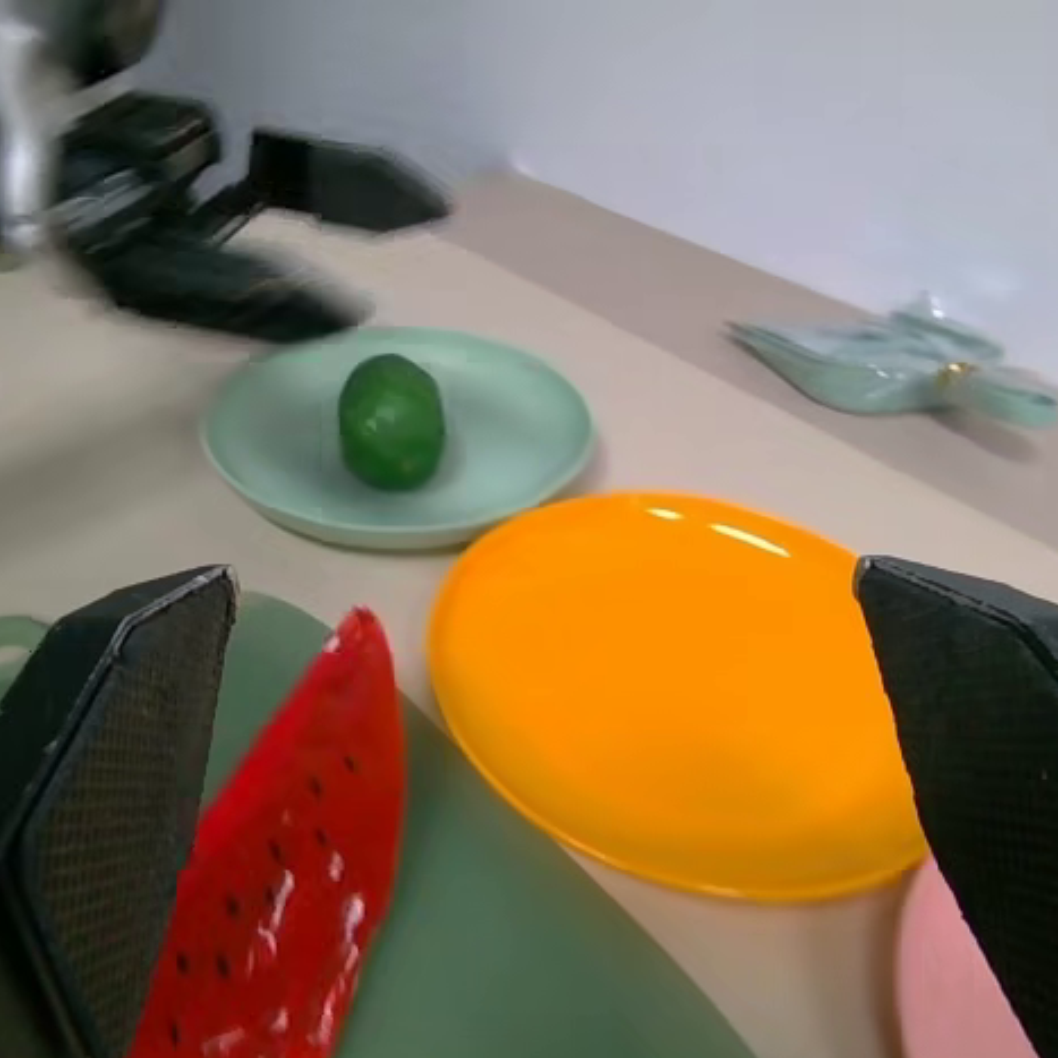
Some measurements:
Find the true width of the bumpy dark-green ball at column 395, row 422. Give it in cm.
The true width of the bumpy dark-green ball at column 395, row 422 is 5.0 cm.
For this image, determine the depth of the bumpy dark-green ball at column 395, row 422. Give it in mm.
From where the picture was taken, the bumpy dark-green ball at column 395, row 422 is about 415 mm away.
